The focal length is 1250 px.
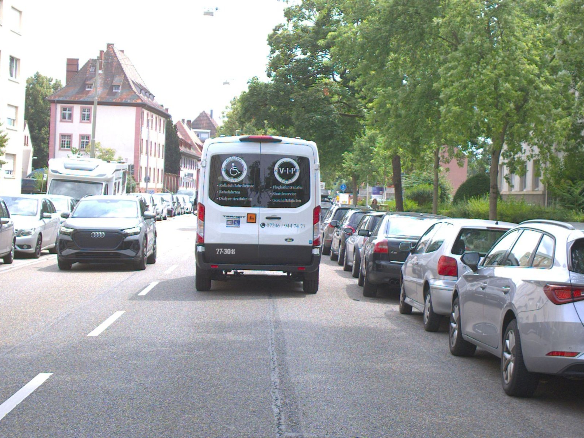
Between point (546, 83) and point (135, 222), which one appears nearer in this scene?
point (135, 222)

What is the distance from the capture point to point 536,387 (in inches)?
385

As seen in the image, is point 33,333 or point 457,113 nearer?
point 33,333

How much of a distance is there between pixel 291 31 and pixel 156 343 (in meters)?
48.8

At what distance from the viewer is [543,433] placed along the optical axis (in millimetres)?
8690

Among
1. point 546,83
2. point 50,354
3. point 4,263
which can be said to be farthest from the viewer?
point 546,83

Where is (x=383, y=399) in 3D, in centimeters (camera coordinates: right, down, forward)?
(70, 138, 966)

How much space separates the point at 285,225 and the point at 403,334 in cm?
436

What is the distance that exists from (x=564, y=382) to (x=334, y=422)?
2527mm

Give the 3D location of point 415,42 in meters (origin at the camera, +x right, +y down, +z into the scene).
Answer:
(3.70, -5.23, 37.42)

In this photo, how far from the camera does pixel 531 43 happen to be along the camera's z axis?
1352 inches

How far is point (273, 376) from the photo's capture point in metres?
10.6

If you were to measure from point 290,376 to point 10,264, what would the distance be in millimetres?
18973

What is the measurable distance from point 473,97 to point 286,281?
49.6ft

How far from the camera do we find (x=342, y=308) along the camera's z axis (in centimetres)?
1825

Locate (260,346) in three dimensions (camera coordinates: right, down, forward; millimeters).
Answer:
(-324, 1308, 12863)

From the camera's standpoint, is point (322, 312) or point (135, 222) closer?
point (322, 312)

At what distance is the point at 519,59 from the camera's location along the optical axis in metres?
33.8

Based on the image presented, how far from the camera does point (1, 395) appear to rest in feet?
31.3

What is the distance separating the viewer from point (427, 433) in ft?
27.4

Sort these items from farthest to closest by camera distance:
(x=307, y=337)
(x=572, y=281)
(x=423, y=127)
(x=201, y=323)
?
(x=423, y=127), (x=201, y=323), (x=307, y=337), (x=572, y=281)

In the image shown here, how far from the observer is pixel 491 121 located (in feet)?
109

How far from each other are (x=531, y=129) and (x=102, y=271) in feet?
43.5
